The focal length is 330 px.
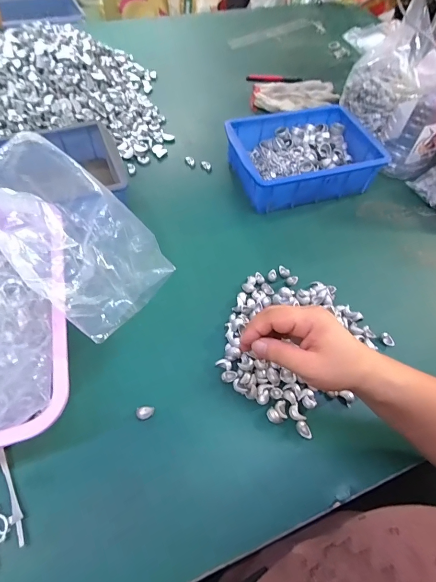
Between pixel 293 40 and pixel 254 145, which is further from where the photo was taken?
pixel 293 40

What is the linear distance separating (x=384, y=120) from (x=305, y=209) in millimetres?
261

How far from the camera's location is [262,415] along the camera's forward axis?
14.93 inches

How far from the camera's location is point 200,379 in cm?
39.8

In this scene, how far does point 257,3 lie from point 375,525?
2461 millimetres

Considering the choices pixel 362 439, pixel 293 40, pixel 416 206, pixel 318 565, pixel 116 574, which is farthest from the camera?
pixel 293 40

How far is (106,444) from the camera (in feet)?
1.176

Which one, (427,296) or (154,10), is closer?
(427,296)

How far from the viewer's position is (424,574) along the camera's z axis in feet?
0.625

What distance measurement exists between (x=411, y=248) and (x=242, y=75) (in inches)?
22.85

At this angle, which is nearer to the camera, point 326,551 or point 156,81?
point 326,551

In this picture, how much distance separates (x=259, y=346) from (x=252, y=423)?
12.6cm

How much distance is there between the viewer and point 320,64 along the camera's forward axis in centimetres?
84.6

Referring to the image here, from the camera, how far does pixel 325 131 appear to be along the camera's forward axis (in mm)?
607

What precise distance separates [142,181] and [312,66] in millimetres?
594

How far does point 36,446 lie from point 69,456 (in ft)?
0.121

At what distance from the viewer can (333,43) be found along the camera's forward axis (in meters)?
0.879

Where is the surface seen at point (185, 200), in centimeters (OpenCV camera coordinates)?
(-5.6, -15.4, 56.4)

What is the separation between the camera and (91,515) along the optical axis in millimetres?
327

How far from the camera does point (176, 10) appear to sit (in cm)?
188.5

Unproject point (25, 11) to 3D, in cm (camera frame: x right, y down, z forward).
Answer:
(-115.6, -168.0, 198.3)

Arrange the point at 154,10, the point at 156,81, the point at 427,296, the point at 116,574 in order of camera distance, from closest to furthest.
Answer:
the point at 116,574 < the point at 427,296 < the point at 156,81 < the point at 154,10

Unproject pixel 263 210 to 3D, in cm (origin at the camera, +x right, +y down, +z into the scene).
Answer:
(7.6, -13.4, 55.3)
